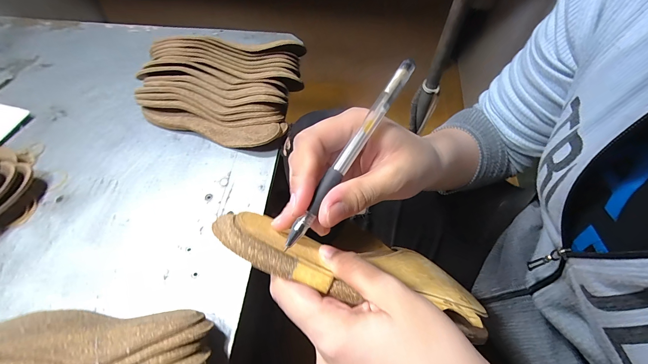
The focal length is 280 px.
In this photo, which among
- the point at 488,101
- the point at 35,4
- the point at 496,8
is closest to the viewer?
the point at 488,101

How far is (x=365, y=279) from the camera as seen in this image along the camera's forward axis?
0.169 metres

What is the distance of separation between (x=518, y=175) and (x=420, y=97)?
0.344 meters

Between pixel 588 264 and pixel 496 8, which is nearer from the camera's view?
pixel 588 264

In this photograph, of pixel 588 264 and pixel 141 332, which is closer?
pixel 588 264

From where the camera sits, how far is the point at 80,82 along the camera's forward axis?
0.513m

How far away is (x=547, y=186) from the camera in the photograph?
224 mm

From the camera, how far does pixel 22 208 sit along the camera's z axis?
0.375 meters

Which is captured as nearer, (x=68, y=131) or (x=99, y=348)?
(x=99, y=348)

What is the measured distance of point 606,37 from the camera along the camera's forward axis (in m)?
0.191

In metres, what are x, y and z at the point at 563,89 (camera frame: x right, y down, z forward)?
(0.203, -0.078, 0.238)

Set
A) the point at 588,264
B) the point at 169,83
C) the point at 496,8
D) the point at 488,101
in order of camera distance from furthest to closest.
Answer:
1. the point at 496,8
2. the point at 169,83
3. the point at 488,101
4. the point at 588,264

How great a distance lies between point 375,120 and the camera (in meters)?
0.169

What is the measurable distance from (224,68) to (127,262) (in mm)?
314

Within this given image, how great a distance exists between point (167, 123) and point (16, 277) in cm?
26.3

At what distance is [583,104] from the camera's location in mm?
205

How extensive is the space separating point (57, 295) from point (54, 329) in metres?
0.081

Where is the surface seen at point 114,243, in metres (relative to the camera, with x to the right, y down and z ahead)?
(-0.268, 0.078, 0.358)

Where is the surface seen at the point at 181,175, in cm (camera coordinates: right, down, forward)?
(-21.0, -1.0, 41.1)

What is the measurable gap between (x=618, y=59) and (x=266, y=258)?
25.9 cm

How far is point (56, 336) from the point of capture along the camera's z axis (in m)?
0.249

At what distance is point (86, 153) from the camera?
43.4cm

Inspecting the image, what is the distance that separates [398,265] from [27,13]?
1.735 meters
